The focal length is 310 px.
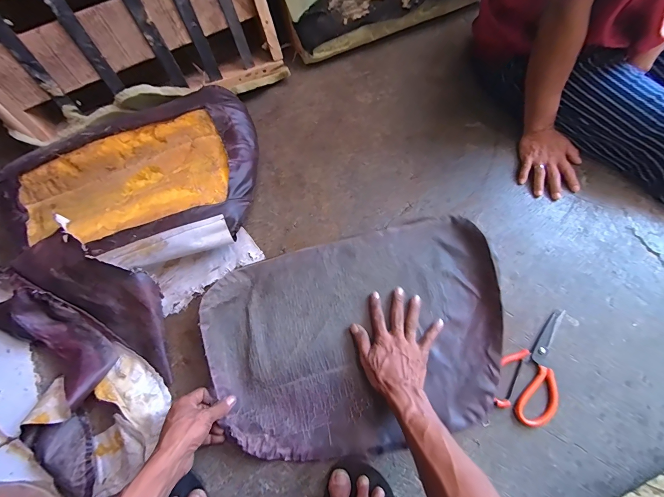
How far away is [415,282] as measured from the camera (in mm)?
565

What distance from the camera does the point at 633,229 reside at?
57.5 cm

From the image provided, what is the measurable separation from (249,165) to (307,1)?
0.370 metres

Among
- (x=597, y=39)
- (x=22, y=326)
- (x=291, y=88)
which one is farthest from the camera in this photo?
(x=291, y=88)

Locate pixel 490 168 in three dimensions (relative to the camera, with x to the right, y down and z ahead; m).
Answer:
(0.328, -0.165, 0.632)

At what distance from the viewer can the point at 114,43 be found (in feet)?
1.918

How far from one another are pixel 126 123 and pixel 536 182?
800 millimetres

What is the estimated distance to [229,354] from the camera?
54.0 cm

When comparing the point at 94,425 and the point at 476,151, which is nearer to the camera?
the point at 94,425

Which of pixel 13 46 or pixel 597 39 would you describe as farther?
pixel 13 46

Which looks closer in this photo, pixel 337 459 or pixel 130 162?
pixel 337 459

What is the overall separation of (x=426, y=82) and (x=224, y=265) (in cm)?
60.2

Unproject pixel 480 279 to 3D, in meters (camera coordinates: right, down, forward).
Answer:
(0.268, 0.057, 0.553)

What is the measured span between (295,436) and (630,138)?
78.4 centimetres

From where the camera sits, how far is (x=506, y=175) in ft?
2.045

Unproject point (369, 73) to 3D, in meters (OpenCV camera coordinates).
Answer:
(0.088, -0.413, 0.723)

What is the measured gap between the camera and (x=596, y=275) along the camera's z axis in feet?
1.825

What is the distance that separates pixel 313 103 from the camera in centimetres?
70.5

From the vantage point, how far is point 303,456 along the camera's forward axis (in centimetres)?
48.8

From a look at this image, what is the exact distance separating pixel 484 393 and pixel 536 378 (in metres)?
0.093

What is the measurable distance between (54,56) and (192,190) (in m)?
0.367

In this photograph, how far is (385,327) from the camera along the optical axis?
1.714 ft

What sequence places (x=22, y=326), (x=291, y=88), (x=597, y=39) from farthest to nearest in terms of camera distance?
1. (x=291, y=88)
2. (x=22, y=326)
3. (x=597, y=39)
